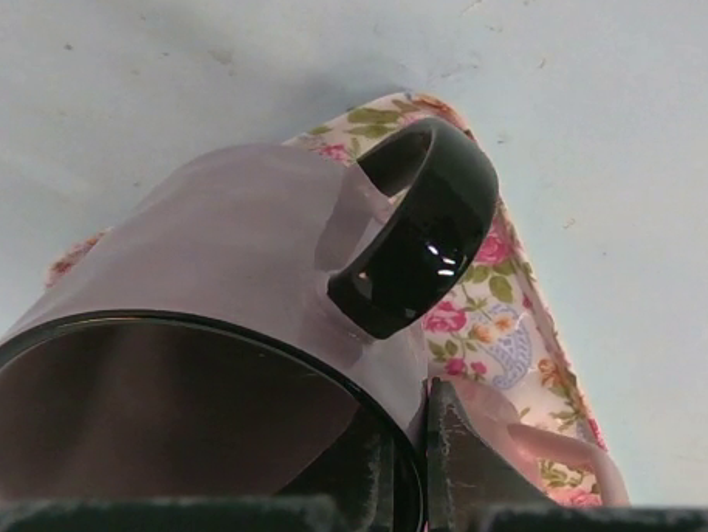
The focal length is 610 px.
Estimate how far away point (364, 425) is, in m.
0.108
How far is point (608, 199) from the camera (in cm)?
20.7
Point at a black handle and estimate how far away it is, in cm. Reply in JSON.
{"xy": [420, 255], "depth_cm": 9.6}
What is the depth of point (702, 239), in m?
0.207
